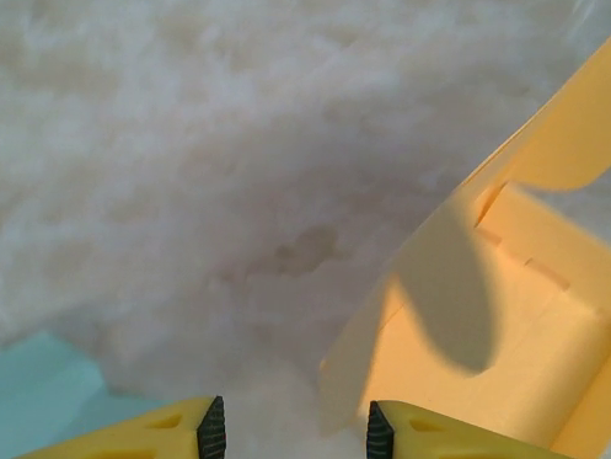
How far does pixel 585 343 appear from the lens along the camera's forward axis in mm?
267

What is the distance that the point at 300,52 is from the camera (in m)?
0.378

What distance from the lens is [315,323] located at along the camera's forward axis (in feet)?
0.861

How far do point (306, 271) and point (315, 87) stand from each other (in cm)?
15.0

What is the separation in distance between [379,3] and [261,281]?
10.98 inches

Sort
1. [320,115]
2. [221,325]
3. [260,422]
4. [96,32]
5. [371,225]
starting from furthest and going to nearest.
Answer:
1. [96,32]
2. [320,115]
3. [371,225]
4. [221,325]
5. [260,422]

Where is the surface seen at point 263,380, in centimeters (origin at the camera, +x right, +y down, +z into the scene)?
(-2.1, 7.7, 24.3)

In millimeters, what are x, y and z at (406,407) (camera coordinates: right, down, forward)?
(18, 32, 85)

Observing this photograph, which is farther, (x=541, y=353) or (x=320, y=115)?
(x=320, y=115)

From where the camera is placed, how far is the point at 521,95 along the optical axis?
0.371m

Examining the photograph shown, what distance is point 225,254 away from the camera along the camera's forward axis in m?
0.280

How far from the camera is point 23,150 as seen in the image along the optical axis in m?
0.307

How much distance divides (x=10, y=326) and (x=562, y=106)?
0.285 m

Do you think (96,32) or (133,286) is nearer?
(133,286)

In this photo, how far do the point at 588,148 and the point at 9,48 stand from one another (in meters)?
0.385

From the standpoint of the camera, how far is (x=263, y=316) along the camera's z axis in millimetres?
262

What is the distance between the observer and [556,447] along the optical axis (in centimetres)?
23.4

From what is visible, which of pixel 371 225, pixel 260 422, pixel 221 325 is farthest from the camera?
pixel 371 225

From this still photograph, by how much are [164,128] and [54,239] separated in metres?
0.102

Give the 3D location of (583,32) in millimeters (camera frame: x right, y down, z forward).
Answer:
(236, -167, 419)

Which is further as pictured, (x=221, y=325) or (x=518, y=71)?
(x=518, y=71)

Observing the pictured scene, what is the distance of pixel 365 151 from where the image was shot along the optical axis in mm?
330

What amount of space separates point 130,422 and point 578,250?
257 mm
